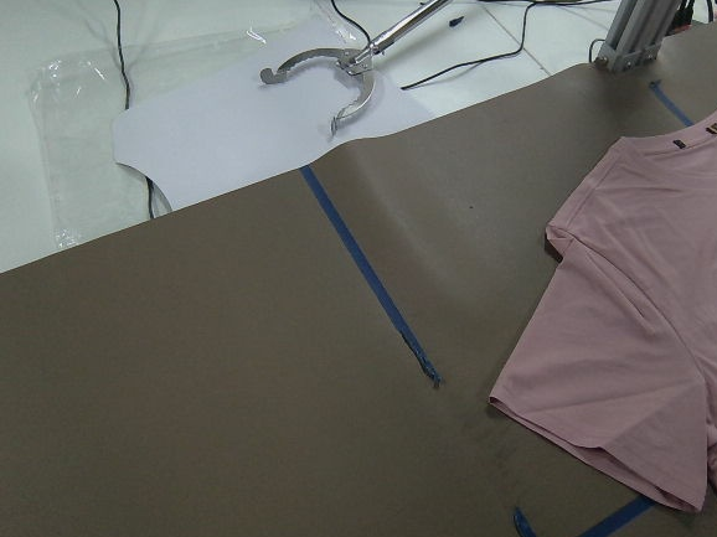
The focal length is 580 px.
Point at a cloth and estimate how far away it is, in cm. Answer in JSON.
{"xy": [651, 361], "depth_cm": 47.5}
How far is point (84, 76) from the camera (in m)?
0.744
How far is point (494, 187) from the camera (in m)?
0.561
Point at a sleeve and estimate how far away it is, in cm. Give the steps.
Location: (599, 375)
Opposite edges: (530, 321), (706, 424)
Apparent span = √((706 - 530)² + (424 - 321)²) = 204 px
Actual span ≈ 15.6 cm
Distance = focal length · actual span / apparent span = 580 · 15.6 / 204 = 44.4 cm
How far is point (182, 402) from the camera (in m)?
0.436
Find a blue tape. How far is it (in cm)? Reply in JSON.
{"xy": [310, 176], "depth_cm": 55.2}
